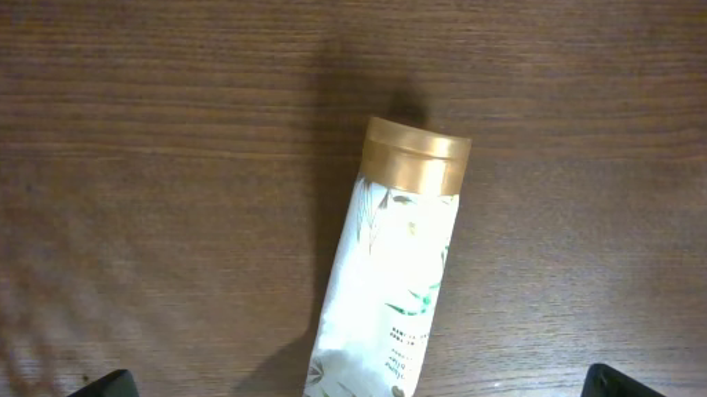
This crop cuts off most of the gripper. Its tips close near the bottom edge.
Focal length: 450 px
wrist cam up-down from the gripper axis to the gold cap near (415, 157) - Up: 1.9 cm.
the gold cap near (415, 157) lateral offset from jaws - Right: 2.2 cm.
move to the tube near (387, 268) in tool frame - Right: 1.2 cm / down: 3.1 cm / forward: 10.6 cm.
